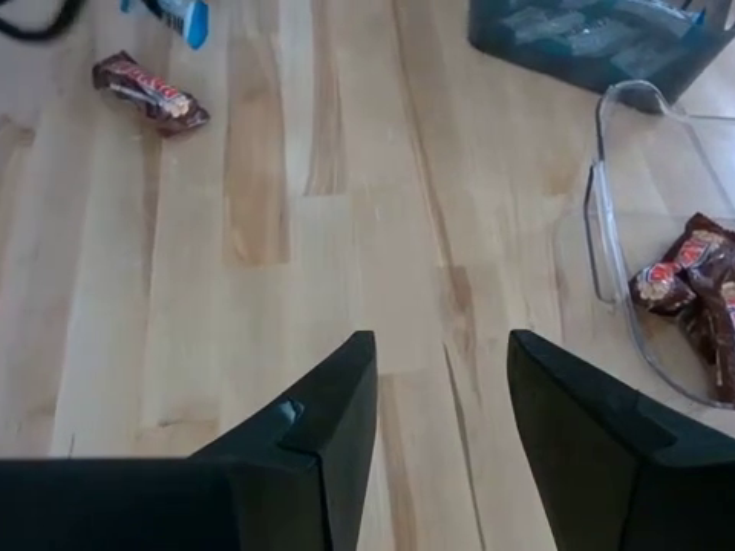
- Find which of the surface at (450, 386) and the surface at (611, 92) lies farther from the camera. Format: JSON
- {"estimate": "surface at (611, 92)"}
- What is the depth value of the surface at (597, 375) (centimeters)? Format: JSON
- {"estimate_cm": 7.9}
- Which one's further back, the surface at (688, 211) or the surface at (365, 398)? Format: JSON
- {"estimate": "surface at (688, 211)"}
- I want to know how far the surface at (392, 239) is from the camera. Answer in centimeters. Format: JSON
- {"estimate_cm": 33.1}
